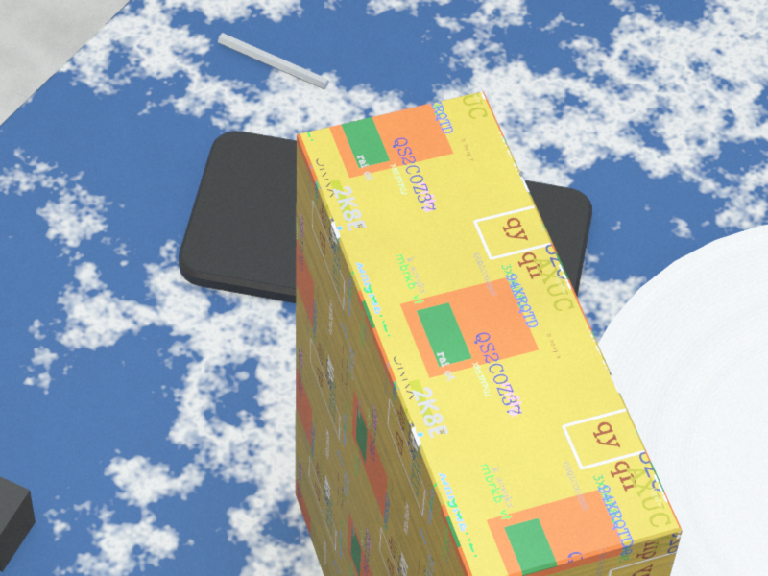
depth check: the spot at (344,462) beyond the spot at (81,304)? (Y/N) N
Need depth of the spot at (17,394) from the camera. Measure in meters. The camera is 0.840 meters from the spot at (17,394).
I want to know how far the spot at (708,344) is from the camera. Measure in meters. 0.850 meters from the camera.
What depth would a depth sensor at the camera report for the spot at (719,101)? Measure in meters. Approximately 0.929 meters.
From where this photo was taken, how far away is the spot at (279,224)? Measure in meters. About 0.877 meters from the camera.
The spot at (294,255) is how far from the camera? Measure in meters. Around 0.868 meters.
